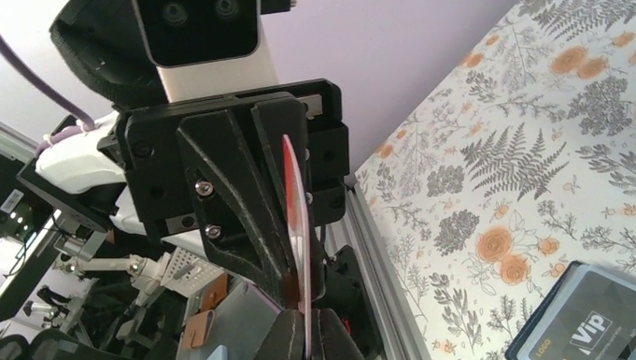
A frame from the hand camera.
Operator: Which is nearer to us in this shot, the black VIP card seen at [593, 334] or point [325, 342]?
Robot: Point [325, 342]
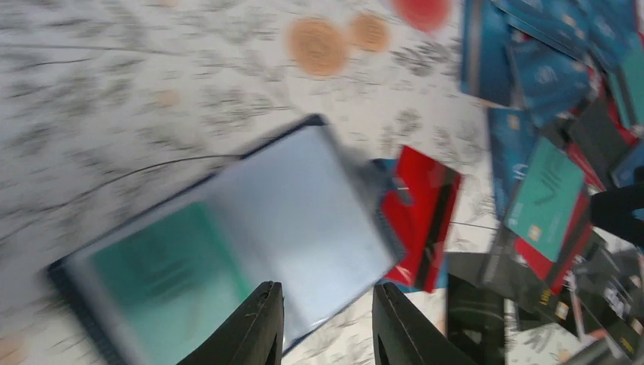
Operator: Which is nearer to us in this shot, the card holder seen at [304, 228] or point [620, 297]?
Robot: The card holder seen at [304, 228]
